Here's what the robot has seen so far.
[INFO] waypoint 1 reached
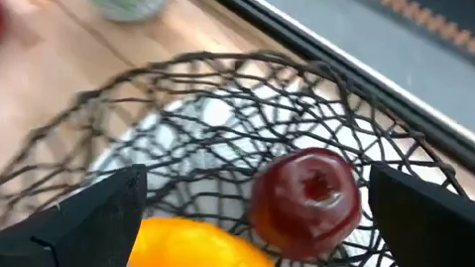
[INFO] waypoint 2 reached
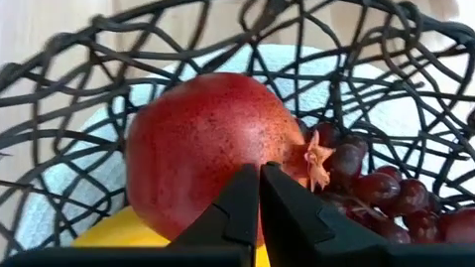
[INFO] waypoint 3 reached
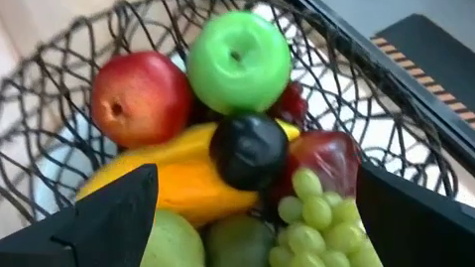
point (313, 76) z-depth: 12.7 inches
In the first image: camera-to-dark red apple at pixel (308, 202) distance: 8.7 inches
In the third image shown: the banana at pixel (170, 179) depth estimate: 9.5 inches
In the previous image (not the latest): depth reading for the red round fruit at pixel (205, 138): 4.7 inches
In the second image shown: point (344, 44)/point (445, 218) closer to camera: point (445, 218)
